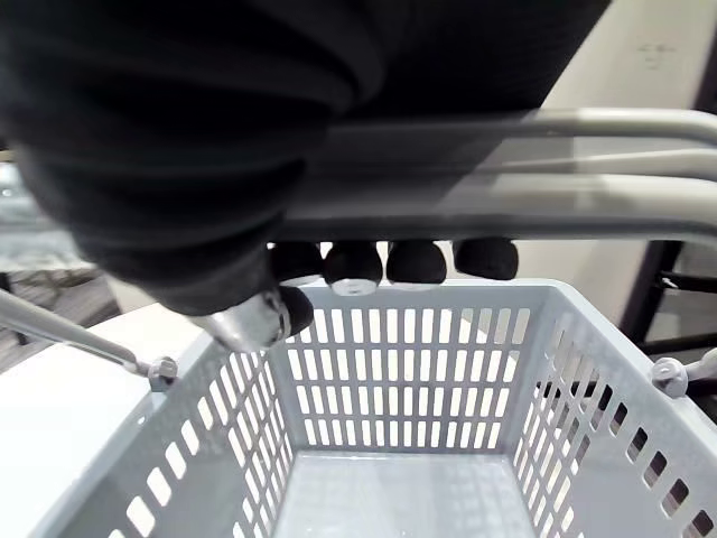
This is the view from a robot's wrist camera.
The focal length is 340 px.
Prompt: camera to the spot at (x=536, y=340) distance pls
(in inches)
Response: From the viewpoint of this photo, the spot at (x=536, y=340) is 10.3 inches away.

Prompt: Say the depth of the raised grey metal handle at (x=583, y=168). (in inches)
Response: The z-distance from the camera to the raised grey metal handle at (x=583, y=168) is 2.9 inches.

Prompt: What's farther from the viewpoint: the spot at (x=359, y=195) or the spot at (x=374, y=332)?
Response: Out of the spot at (x=359, y=195) and the spot at (x=374, y=332), the one further from the camera is the spot at (x=374, y=332).

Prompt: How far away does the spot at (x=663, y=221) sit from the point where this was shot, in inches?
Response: The estimated depth of the spot at (x=663, y=221) from the camera is 2.6 inches.

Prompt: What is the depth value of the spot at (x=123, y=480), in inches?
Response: The spot at (x=123, y=480) sits 4.9 inches from the camera.

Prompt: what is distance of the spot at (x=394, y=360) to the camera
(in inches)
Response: The camera's distance to the spot at (x=394, y=360) comes out to 11.5 inches.

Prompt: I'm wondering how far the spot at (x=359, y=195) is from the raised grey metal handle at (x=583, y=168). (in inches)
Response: Between the raised grey metal handle at (x=583, y=168) and the spot at (x=359, y=195), the distance is 2.0 inches.

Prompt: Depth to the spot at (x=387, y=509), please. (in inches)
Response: Looking through the camera, the spot at (x=387, y=509) is about 12.0 inches away.

